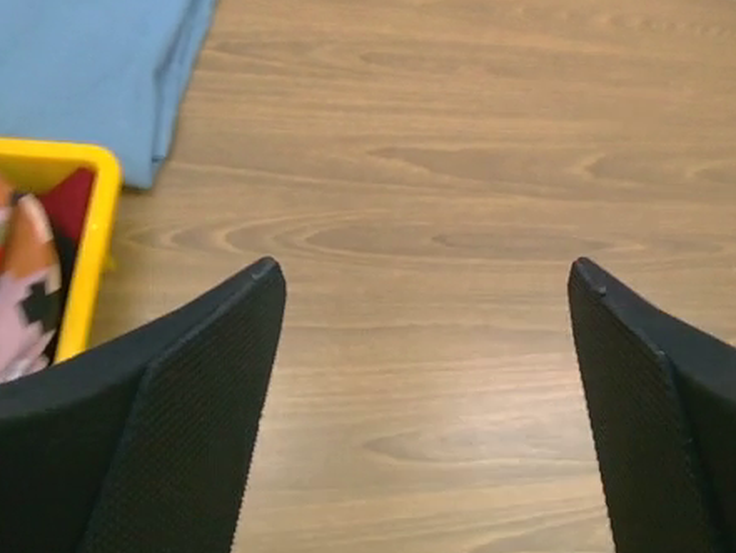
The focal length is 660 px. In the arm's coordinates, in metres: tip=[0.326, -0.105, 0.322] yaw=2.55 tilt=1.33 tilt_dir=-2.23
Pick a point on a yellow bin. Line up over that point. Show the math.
Yellow bin: pixel (12, 151)
Where the gripper would land: (327, 423)
Error right in the picture ≈ -0.204 m
Error up in the picture ≈ 0.145 m
Picture right, in the arm's axes = (cos(yaw), sin(yaw)) = (cos(2.55), sin(2.55)) = (-0.830, 0.558)
Picture up, in the arm's axes = (-sin(yaw), cos(yaw)) = (-0.558, -0.830)
Move = error right × picture right + error up × picture up = -0.204 × (-0.830, 0.558) + 0.145 × (-0.558, -0.830) = (0.088, -0.234) m
Target = tip + move = (0.326, -0.105) + (0.088, -0.234) = (0.414, -0.339) m
Distance to move = √(0.088² + (-0.234)²) = 0.250 m
Lined up before the move (within 0.02 m)? 0.250 ≥ 0.02, so no
